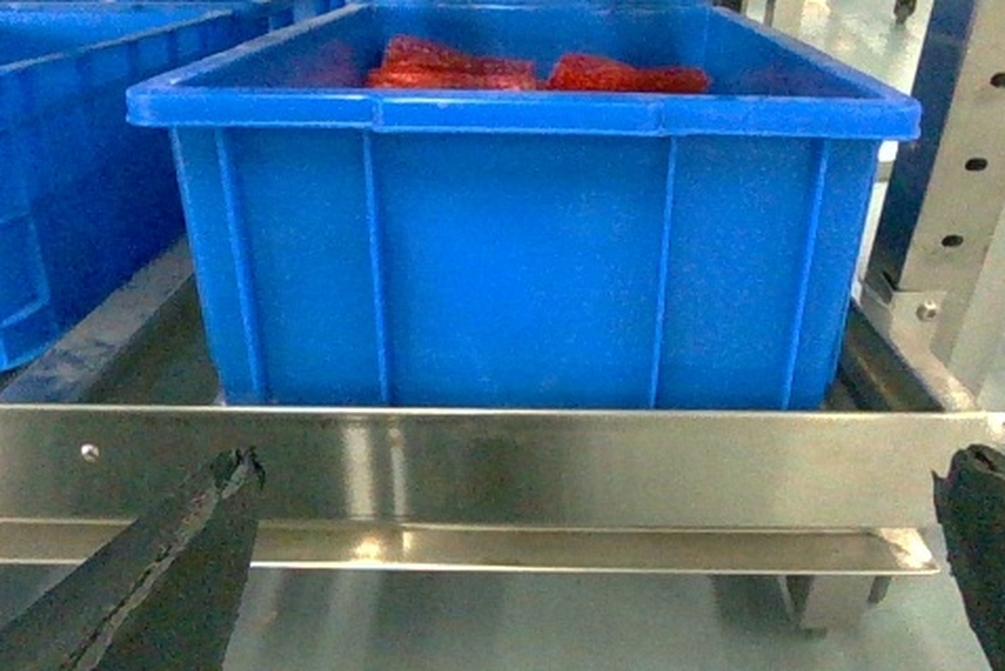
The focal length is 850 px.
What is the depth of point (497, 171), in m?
0.374
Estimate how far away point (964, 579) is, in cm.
9.7
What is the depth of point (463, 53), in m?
0.780
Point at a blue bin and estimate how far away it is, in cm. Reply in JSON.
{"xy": [404, 247], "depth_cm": 39.4}
